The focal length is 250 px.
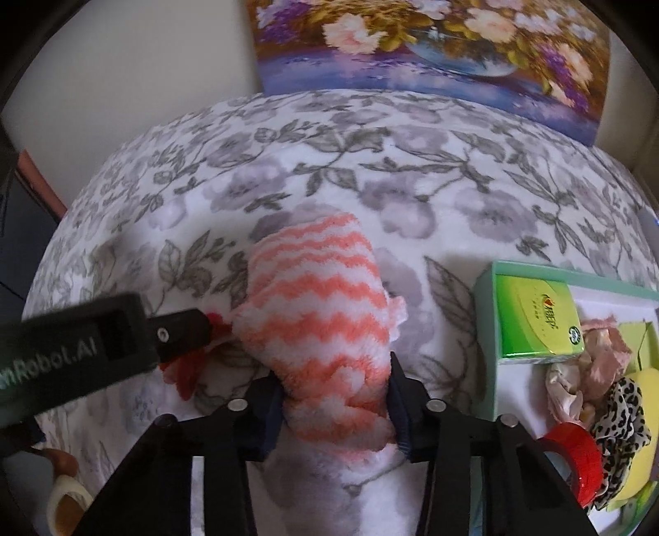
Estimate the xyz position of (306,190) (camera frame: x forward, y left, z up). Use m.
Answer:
(0.193, 0.022, 0.080)

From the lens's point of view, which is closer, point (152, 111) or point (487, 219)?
point (487, 219)

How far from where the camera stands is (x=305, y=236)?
0.402 ft

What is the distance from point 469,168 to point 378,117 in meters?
0.126

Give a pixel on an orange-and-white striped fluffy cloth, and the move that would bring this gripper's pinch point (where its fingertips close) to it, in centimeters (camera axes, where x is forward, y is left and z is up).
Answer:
[321,326], offset (-3.3, 0.6, 2.3)

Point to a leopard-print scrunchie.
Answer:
(622, 412)

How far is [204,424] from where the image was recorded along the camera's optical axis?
68 mm

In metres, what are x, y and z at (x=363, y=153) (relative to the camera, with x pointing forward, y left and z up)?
(0.208, -0.028, 0.126)

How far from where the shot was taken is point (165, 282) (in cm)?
17.2

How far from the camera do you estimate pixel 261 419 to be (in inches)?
2.92

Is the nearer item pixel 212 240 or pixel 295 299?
pixel 295 299

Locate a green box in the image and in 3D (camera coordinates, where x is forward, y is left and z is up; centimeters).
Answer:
(536, 320), at (10.0, -10.5, -1.5)

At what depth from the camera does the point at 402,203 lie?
0.576ft

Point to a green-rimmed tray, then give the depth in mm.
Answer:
(490, 330), 105 mm

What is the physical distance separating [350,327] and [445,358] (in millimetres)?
66

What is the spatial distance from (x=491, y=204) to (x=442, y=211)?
1.92 inches

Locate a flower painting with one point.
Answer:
(433, 45)

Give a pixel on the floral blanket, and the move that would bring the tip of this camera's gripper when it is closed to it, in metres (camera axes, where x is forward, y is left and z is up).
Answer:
[412,173], offset (0.060, -0.065, 0.134)

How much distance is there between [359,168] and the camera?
0.648 feet

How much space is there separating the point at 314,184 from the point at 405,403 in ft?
0.577

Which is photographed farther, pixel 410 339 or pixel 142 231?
pixel 142 231

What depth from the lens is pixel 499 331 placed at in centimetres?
10.3

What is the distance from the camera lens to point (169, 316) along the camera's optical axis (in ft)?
0.304
